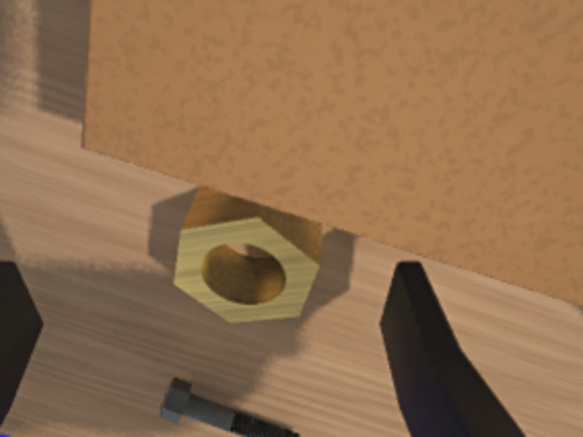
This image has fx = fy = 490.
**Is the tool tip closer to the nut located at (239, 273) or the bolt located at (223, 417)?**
nut

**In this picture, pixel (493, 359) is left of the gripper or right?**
right

